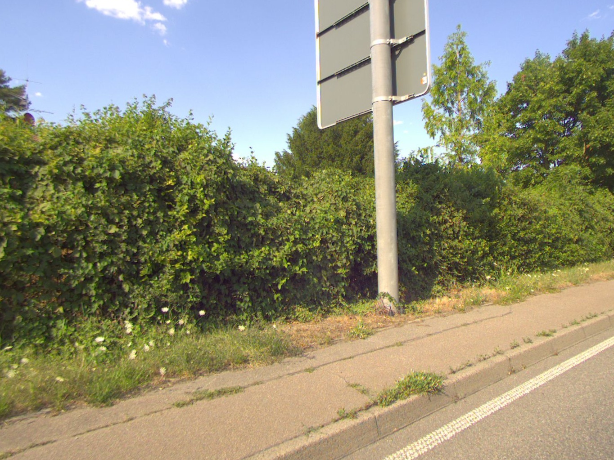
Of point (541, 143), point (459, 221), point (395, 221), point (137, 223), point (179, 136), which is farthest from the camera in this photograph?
point (541, 143)

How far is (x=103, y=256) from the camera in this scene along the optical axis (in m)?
4.56

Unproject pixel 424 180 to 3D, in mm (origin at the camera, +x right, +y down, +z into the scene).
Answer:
(2300, -940, 8692)

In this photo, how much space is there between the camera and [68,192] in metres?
4.42

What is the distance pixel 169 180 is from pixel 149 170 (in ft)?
0.81

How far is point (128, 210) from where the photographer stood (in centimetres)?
428

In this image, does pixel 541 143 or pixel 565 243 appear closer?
pixel 565 243

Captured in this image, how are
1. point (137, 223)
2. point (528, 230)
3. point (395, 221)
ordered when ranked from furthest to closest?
point (528, 230) > point (395, 221) > point (137, 223)

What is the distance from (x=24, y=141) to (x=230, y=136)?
2.61m

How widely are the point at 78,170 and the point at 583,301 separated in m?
7.56

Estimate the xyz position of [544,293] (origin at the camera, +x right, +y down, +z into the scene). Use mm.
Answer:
(4283, 1099, 8055)

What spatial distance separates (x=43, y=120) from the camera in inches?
197

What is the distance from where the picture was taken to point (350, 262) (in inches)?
258

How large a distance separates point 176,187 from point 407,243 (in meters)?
3.91

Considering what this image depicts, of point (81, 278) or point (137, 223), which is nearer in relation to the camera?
point (81, 278)

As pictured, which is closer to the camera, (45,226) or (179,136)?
(45,226)

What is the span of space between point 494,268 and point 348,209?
3.65 metres

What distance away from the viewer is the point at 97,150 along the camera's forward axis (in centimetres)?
450

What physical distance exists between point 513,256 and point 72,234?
8807 mm

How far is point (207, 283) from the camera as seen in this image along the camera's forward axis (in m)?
5.50

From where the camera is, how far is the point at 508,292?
7.77m

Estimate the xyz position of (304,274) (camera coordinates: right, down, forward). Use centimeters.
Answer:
(-4, 58, 615)

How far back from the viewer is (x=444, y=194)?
8302mm
